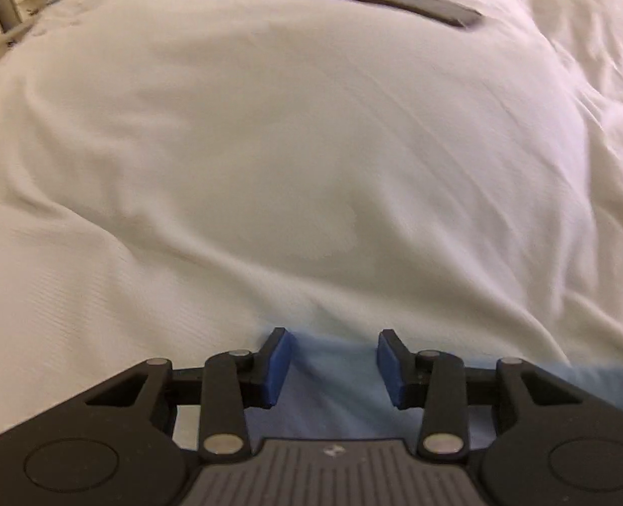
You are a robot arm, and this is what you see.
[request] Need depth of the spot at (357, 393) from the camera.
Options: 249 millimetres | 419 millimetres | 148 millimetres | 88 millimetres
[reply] 148 millimetres
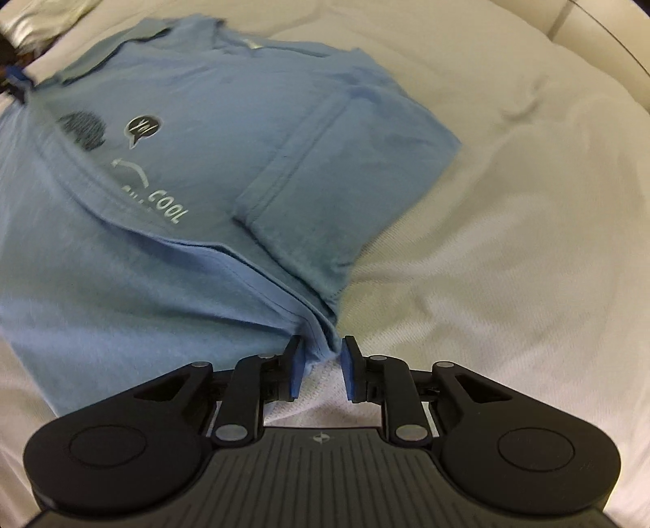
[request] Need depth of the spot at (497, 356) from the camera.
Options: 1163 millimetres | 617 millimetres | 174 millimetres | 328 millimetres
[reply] 174 millimetres
